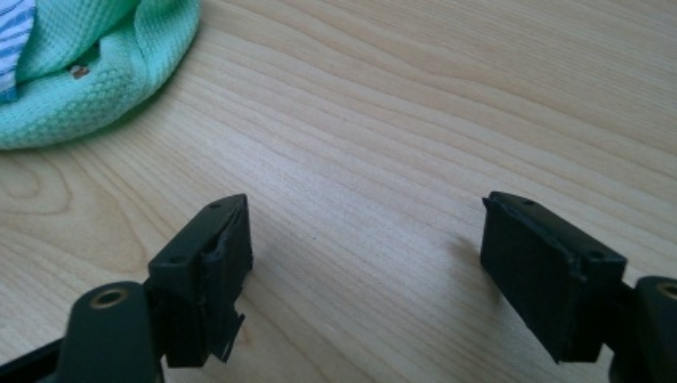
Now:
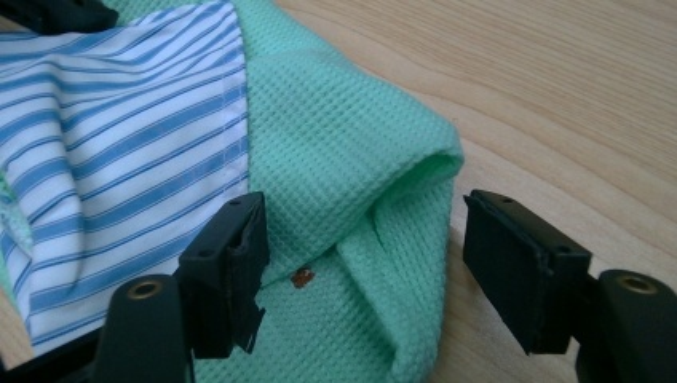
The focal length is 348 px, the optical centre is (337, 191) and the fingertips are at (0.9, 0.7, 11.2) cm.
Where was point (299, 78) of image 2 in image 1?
out of view
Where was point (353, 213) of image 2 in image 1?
[111, 10]
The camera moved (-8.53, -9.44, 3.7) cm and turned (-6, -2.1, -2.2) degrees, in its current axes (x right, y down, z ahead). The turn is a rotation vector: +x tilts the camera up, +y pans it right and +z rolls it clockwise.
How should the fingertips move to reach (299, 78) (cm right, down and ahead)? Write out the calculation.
Match in image 1: out of view, so can't triangulate
Depth ≈ 10.2 cm
Right of the camera = (x - centre x) × depth / focal length = (299 - 337) × 10.2 / 348 = -1.1 cm
Down from the camera = (y - centre y) × depth / focal length = (78 - 191) × 10.2 / 348 = -3.3 cm
From the fingertips = (right, down, depth) - fingertips = (-1.1, -3.3, 10.2) - (0.9, 0.7, 11.2) = (-2.0, -4.0, -1.0) cm
Between the fingers? no
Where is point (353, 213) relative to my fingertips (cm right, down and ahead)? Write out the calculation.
Match in image 1: (111, 10)
Lens distortion: small
Without the rotation = (111, 10) rotated by (6, 2.1, 2.2) degrees = (123, -43)
Disparity in y = -43 - 213 = -256 px
Pixels from centre = -43 - 191 = -234 px
Depth = (focal length × move down - pixels from centre × move ahead) / disparity = (348 × (-9.44) - (-234) × 3.7) / (-256) = (-3285.12 - (-865.8)) / (-256) = -2419.32 / (-256) = 9.5 cm
Right of the camera = (x - centre x) × depth / focal length = (353 - 337) × 9.5 / 348 = 0.4 cm
Down from the camera = (y - centre y) × depth / focal length = (213 - 191) × 9.5 / 348 = 0.6 cm
From the fingertips = (right, down, depth) - fingertips = (0.4, 0.6, 9.5) - (0.9, 0.7, 11.2) = (-0.5, -0.1, -1.7) cm
Between the fingers? yes
